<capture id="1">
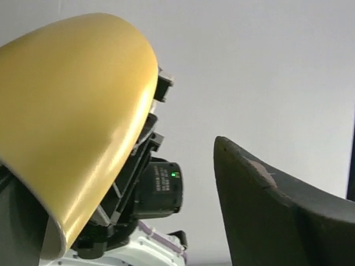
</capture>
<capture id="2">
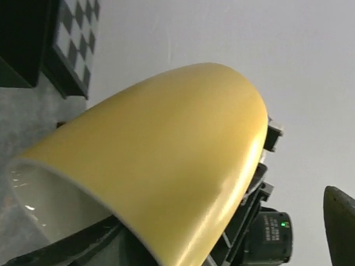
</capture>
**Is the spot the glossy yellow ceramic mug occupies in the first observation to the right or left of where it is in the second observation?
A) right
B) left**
B

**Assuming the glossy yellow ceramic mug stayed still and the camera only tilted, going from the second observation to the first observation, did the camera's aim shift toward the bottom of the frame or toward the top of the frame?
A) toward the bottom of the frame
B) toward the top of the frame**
A

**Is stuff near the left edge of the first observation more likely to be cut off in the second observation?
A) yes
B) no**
B

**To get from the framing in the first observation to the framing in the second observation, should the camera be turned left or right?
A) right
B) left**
B

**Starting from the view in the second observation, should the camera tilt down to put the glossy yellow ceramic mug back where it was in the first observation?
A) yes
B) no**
A

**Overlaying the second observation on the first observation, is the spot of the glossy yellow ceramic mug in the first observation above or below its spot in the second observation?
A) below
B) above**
B

